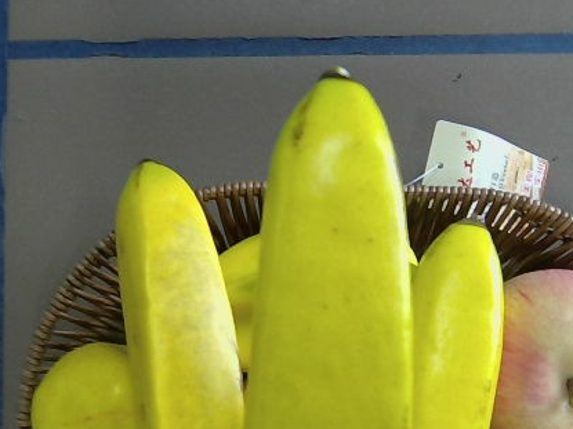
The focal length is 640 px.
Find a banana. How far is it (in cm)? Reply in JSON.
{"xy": [330, 366], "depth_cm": 12.1}
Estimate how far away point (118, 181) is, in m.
0.339
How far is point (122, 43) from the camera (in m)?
0.340
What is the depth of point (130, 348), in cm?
24.7
